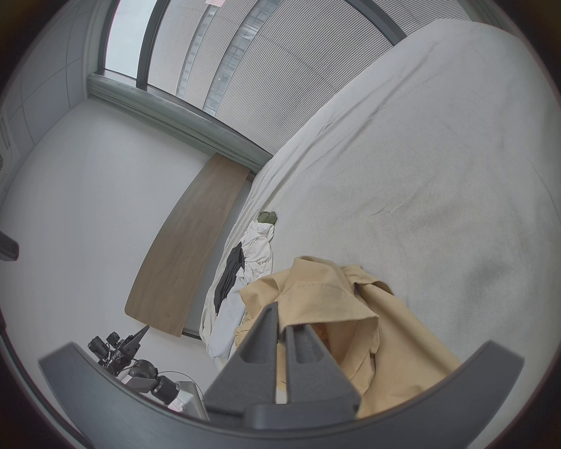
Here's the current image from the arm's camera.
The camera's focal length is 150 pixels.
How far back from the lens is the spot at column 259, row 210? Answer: About 0.750 m from the camera.
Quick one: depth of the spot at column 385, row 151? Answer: It's roughly 0.250 m from the lens.
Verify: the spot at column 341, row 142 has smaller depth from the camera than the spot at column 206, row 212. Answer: yep
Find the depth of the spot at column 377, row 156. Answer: 0.265 m.
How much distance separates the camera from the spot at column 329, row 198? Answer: Maybe 0.349 m.
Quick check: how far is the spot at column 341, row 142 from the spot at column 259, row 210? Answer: Straight line: 0.484 m.
